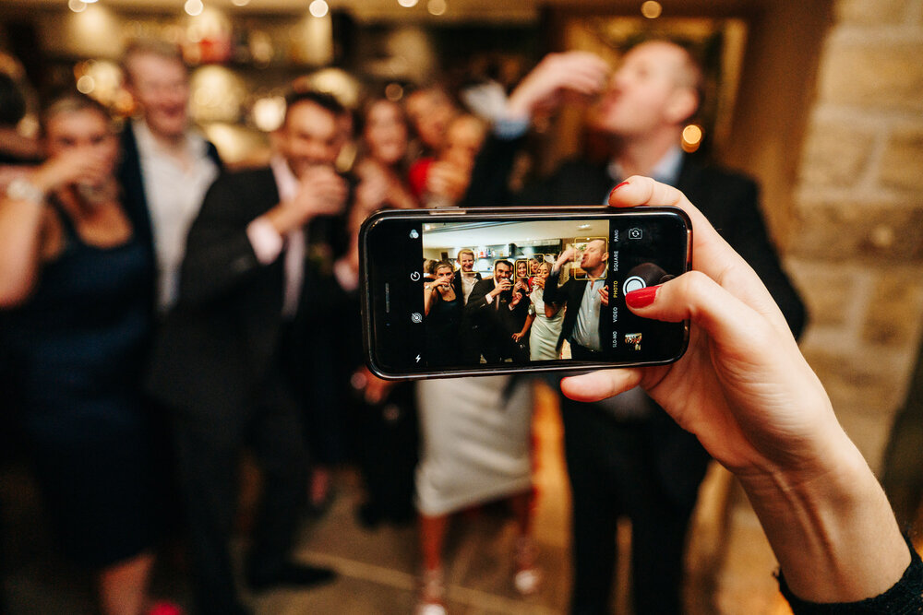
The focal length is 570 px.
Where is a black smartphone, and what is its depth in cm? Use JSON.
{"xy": [517, 289], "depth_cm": 24.2}
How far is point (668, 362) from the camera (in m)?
0.248
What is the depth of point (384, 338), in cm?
24.1
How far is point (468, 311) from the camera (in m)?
0.242
